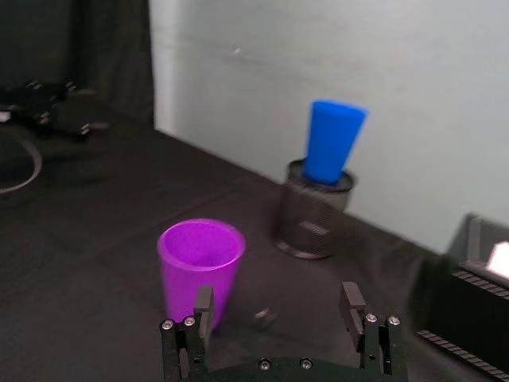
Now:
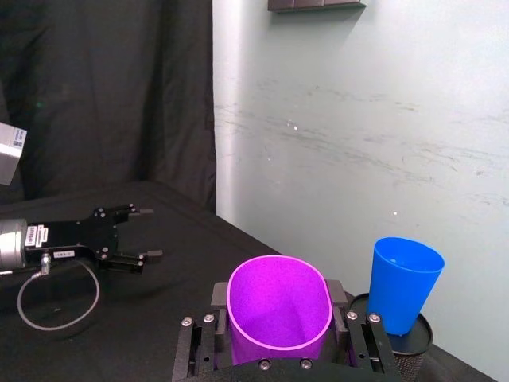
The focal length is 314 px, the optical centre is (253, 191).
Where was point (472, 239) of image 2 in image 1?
[389, 150]
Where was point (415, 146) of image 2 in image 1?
[347, 66]
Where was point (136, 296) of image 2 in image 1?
[77, 183]
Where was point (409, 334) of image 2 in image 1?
[336, 183]
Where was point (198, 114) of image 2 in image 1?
[134, 32]
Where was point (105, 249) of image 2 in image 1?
[45, 114]
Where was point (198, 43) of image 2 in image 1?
out of view
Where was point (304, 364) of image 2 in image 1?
on the gripper
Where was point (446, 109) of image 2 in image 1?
[375, 28]
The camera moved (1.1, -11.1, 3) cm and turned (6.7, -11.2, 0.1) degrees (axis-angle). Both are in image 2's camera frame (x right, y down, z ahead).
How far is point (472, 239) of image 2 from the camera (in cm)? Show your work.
In image 1: (389, 150)
Lens distortion: small
Without the rotation = (389, 150) rotated by (-6.7, 11.2, -0.1) degrees = (468, 184)
Parallax in y = 184 - 239 = -55 px
Pixels from centre = 184 - 191 = -7 px
Depth = (focal length * move down - pixels from centre * move ahead) / parallax = (314 * (-11.1) - (-7) * 3) / (-55) = (-3485.4 - (-21)) / (-55) = -3464.4 / (-55) = 63.0 cm
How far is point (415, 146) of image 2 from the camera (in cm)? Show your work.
In image 1: (347, 66)
Lens distortion: small
Without the rotation = (347, 66) rotated by (-6.7, 11.2, -0.1) degrees = (413, 98)
Parallax in y = 98 - 146 = -48 px
Pixels from centre = 98 - 191 = -93 px
Depth = (focal length * move down - pixels from centre * move ahead) / parallax = (314 * (-11.1) - (-93) * 3) / (-48) = (-3485.4 - (-279)) / (-48) = -3206.4 / (-48) = 66.8 cm
